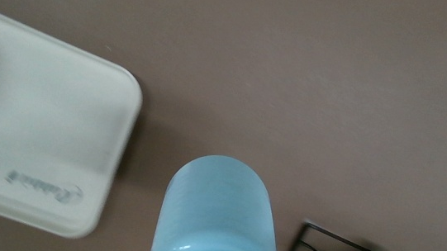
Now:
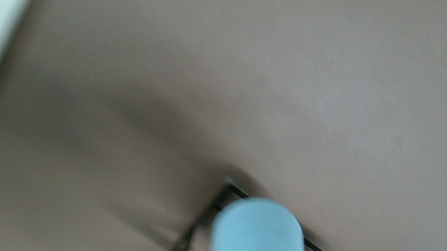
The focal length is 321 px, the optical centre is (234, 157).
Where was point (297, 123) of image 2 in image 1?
[355, 169]
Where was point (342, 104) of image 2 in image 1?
[386, 148]
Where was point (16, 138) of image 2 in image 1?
[139, 226]
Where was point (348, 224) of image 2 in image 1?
[406, 235]
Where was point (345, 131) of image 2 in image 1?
[391, 167]
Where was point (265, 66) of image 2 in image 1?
[324, 133]
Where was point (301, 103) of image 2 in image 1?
[356, 154]
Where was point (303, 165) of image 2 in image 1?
[364, 199]
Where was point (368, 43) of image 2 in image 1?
[397, 100]
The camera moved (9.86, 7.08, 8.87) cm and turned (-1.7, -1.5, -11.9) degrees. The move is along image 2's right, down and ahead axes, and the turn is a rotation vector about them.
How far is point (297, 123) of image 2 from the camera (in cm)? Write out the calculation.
In image 1: (355, 169)
Lens distortion: small
Without the rotation = (355, 169) rotated by (1.7, 1.5, 11.9) degrees = (360, 185)
Disparity in x = 360 − 297 = 63 px
Pixels from centre = 360 − 234 = 126 px
Depth = (focal length × move right − pixels from centre × move ahead) ÷ disparity = (321 × 9.86 − 126 × 8.87) ÷ 63 = (3165.06 − 1117.62) ÷ 63 = 2047.44 ÷ 63 = 32.5 cm
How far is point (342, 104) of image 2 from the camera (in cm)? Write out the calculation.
In image 1: (386, 148)
Lens distortion: small
Without the rotation = (386, 148) rotated by (1.7, 1.5, 11.9) degrees = (396, 171)
Disparity in y = 171 − 104 = 67 px
Pixels from centre = 171 − 157 = 14 px
Depth = (focal length × move down − pixels from centre × move ahead) ÷ disparity = (321 × 7.08 − 14 × 8.87) ÷ 67 = (2272.68 − 124.18) ÷ 67 = 2148.5 ÷ 67 = 32.1 cm
